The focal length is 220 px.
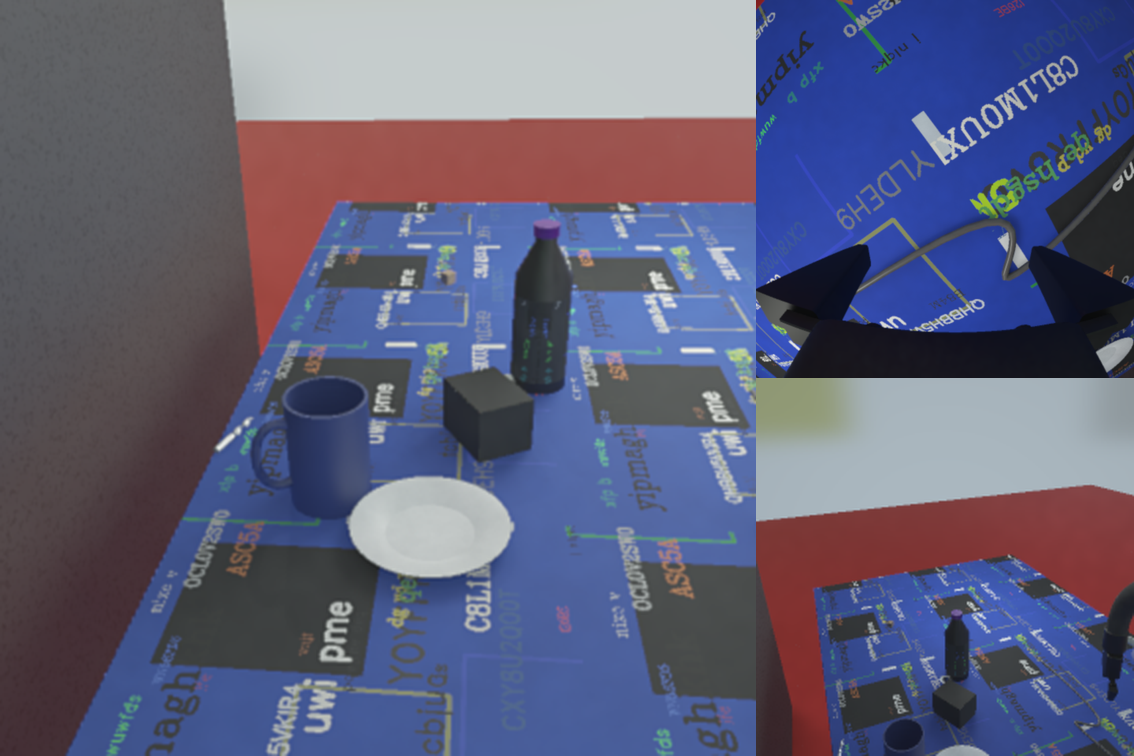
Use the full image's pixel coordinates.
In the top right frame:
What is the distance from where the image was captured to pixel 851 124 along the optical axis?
0.16m

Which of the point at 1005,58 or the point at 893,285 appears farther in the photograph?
the point at 893,285

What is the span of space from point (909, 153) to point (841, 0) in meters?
0.17

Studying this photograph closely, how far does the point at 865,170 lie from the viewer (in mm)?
167

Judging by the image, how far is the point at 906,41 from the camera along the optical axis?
0.466 ft

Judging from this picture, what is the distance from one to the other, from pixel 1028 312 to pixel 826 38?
0.34 m

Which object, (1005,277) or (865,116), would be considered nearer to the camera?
(865,116)

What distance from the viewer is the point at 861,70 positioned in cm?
14.8

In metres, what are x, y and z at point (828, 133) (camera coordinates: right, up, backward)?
(-0.099, 0.047, -0.160)

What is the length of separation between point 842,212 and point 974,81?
0.16 metres

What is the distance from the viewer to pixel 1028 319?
0.20m

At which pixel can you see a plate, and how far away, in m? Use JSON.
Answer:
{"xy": [1114, 353], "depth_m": 0.223}

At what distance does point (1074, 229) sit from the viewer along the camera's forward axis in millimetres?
173

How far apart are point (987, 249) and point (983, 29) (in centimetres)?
18.4

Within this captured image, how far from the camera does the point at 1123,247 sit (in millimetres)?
177

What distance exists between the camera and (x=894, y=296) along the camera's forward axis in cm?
19.4

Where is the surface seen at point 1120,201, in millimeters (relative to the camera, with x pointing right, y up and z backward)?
(175, -12, -166)
